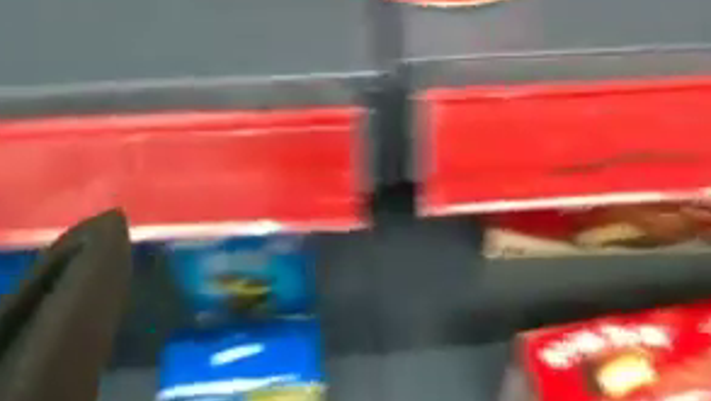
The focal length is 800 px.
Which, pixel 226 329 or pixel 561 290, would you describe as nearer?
pixel 226 329

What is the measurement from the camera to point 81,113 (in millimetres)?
250

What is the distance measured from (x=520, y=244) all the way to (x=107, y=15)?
47.2 centimetres

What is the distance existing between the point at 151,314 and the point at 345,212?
42.3cm

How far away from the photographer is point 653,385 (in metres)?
0.507

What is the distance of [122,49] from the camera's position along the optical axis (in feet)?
0.844

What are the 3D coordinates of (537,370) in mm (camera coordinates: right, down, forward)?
(121, 114, 517)

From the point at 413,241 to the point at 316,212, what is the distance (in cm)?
43.1

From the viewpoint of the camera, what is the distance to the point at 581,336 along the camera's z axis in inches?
20.74

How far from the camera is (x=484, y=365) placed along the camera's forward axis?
630 millimetres

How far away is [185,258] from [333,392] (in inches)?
6.23

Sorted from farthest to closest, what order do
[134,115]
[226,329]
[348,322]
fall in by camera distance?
[348,322] → [226,329] → [134,115]

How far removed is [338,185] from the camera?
268 mm

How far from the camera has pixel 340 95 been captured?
0.256 m

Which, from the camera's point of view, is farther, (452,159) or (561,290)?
(561,290)

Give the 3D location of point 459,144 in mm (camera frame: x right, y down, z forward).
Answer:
(35, -18, 264)

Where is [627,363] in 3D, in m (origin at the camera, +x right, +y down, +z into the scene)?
(0.181, 0.109, 0.515)

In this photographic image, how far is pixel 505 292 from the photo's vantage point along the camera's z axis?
0.666 meters

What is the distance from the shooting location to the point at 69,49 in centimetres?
25.8

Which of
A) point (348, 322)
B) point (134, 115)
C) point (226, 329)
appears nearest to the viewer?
point (134, 115)

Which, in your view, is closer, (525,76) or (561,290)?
(525,76)

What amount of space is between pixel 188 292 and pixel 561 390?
11.33 inches

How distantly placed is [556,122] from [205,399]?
0.331 m
